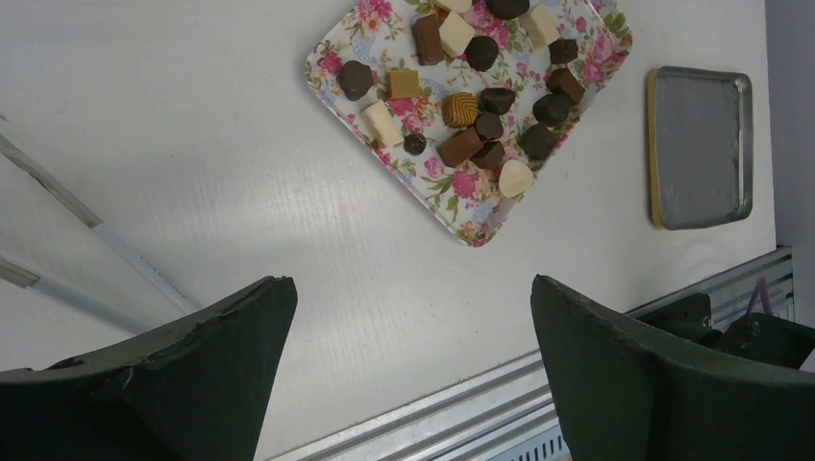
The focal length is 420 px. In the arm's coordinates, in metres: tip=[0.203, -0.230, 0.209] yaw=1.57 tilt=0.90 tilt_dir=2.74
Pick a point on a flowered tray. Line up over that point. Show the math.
Flowered tray: pixel (369, 38)
Going straight down, the gripper lands at: (301, 242)
Offset right in the image ≈ 0.055 m
Offset up in the image ≈ 0.161 m
Image right, in the arm's axes = (cos(yaw), sin(yaw)) = (cos(1.57), sin(1.57)) = (0.001, 1.000)
Image up, in the arm's axes = (-sin(yaw), cos(yaw)) = (-1.000, 0.001)
Move = offset right × image right + offset up × image up = 0.055 × (0.001, 1.000) + 0.161 × (-1.000, 0.001) = (-0.161, 0.055) m
Goal = tip + move = (0.203, -0.230) + (-0.161, 0.055) = (0.042, -0.175) m
Distance to move = √((-0.161)² + 0.055²) = 0.170 m
Already lined up (within 0.02 m)? 0.170 ≥ 0.02, so no
